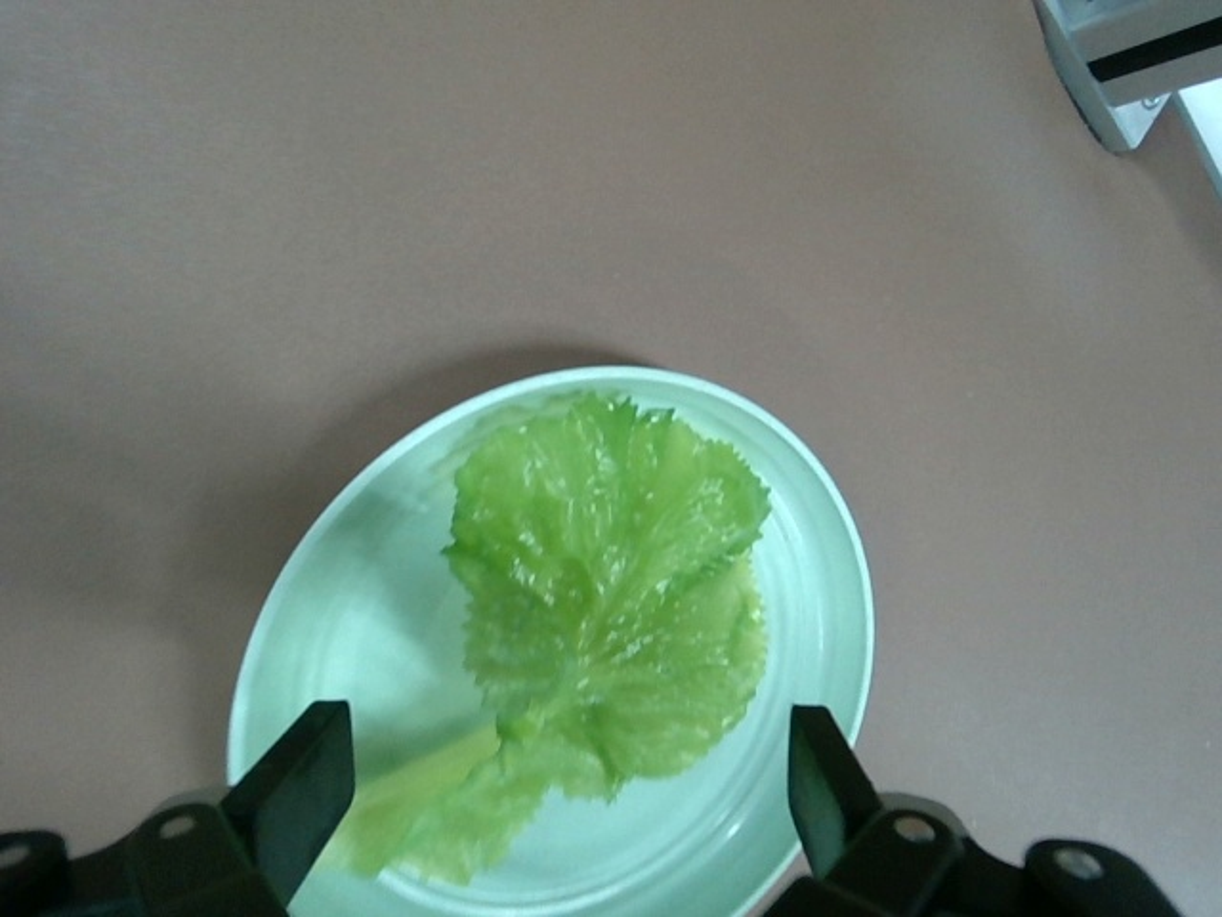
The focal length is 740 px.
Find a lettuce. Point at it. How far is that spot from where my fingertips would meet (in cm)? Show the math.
Where the fingertips would meet: at (570, 746), depth ≈ 16.4 cm
Lettuce: at (604, 530), depth ≈ 21.6 cm
Forward = object depth − fingertip depth = 21.6 − 16.4 = 5.2 cm
Right of the fingertips ≈ 0.7 cm
Down from the fingertips ≈ -4.4 cm
Straight-line distance = √(forward² + right² + down²) = √(5.2² + 0.7² + (-4.4)²) = 6.8 cm
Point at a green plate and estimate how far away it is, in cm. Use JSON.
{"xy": [358, 625], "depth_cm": 19.9}
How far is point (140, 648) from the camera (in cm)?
18.7
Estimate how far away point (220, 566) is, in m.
0.192
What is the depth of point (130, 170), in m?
0.171
